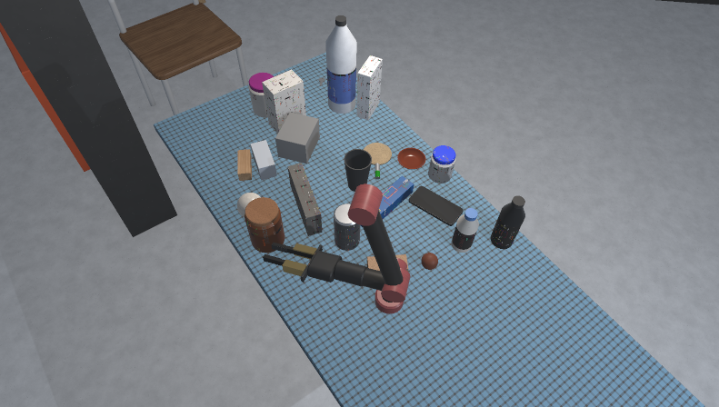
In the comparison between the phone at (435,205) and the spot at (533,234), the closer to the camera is the phone at (435,205).
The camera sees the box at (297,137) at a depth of 1.5 metres.
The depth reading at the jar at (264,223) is 1.2 metres.
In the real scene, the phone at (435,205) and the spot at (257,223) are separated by 0.5 metres, point to point.
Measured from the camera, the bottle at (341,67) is 1.5 metres away.
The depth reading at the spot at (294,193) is 1.4 metres.
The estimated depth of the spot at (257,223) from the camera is 1.2 metres.
